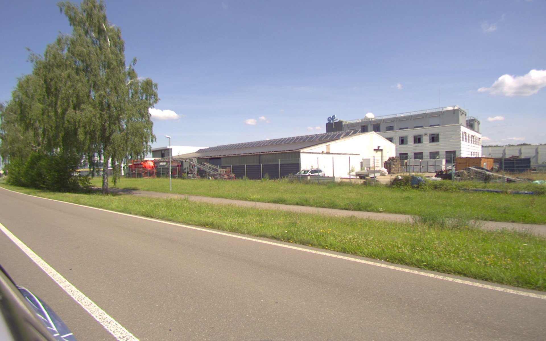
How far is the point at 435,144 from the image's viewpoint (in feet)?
194

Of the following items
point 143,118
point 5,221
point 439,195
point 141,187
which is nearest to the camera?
point 5,221

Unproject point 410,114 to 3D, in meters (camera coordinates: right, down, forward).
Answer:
(31.52, -11.78, 62.93)

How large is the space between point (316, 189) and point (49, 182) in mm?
24360

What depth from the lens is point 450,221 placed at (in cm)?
940

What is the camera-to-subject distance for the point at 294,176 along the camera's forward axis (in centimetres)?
2707

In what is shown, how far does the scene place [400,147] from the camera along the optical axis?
210ft

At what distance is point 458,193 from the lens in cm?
1672

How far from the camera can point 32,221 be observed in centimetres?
965

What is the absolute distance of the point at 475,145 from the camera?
6902cm

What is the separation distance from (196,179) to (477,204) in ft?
103

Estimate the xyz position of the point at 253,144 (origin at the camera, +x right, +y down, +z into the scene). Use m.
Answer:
(-2.87, -4.72, 54.70)

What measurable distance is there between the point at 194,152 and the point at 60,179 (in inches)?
1742

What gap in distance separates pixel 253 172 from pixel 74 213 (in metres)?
20.0

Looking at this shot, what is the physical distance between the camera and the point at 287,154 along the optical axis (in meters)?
33.7

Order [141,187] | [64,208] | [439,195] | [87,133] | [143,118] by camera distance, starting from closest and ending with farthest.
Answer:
[64,208], [439,195], [87,133], [143,118], [141,187]

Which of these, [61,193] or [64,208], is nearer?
[64,208]

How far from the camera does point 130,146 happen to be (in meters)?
21.6

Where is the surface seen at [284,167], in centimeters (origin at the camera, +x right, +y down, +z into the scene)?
(186, -20, 3391)

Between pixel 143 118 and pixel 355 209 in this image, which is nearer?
pixel 355 209

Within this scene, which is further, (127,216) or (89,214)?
(89,214)

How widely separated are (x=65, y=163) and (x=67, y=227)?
73.6 ft

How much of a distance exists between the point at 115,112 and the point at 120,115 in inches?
78.7
